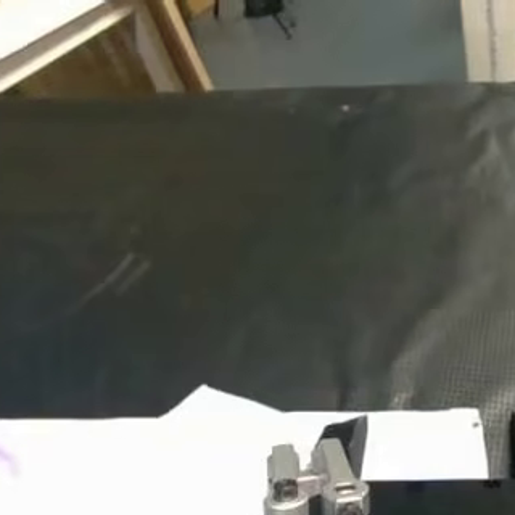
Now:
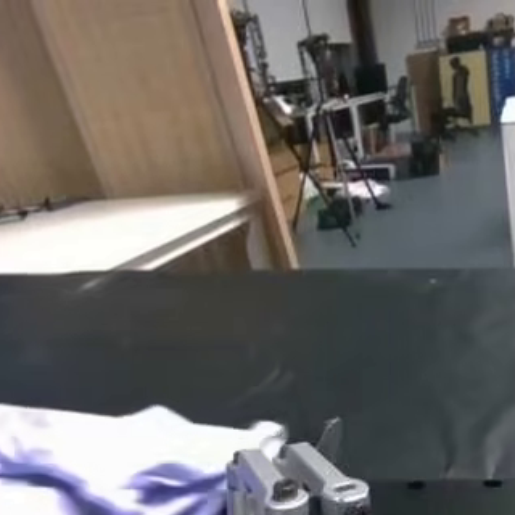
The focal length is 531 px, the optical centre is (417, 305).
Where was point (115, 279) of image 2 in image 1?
out of view
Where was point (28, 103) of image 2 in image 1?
out of view
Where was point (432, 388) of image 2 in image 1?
[331, 280]
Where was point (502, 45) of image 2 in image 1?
out of view
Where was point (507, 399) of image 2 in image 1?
[430, 296]
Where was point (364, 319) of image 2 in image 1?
[252, 170]
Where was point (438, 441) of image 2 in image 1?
[334, 367]
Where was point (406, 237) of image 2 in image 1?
[348, 24]
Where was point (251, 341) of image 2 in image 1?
[104, 210]
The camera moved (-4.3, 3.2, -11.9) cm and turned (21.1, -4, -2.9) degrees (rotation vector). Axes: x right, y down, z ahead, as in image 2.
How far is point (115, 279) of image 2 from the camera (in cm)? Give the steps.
In image 1: out of view, so can't triangulate
Depth by eye ≈ 80.2 cm
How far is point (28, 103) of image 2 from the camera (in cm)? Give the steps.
In image 1: out of view, so can't triangulate
Depth by eye ≈ 182.1 cm
